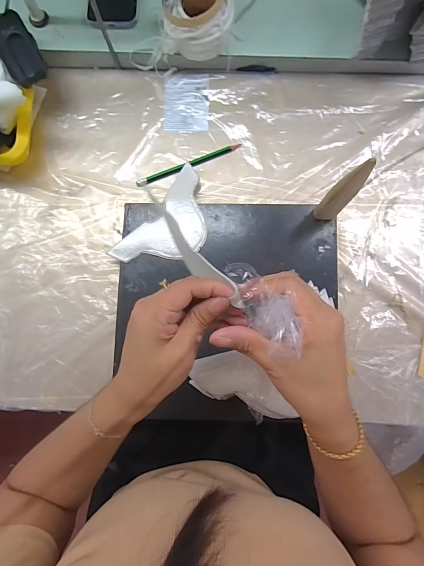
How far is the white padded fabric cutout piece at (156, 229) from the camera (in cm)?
44.8
